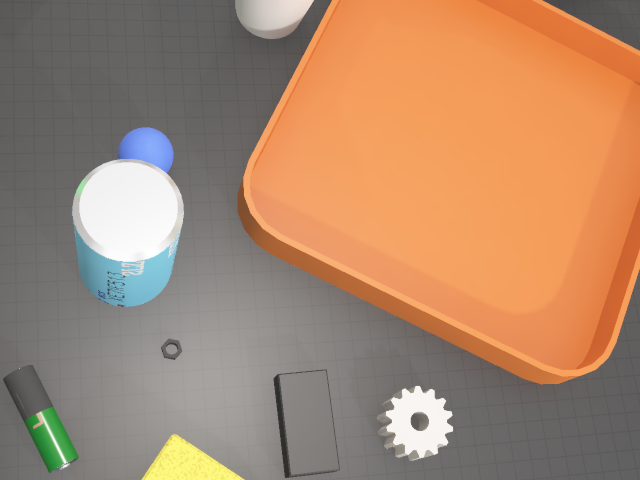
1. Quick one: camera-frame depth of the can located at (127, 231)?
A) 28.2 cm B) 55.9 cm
B
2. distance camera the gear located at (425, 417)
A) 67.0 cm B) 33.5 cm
A
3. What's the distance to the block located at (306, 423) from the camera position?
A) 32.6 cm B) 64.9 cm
B
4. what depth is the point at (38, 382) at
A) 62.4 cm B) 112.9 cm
A
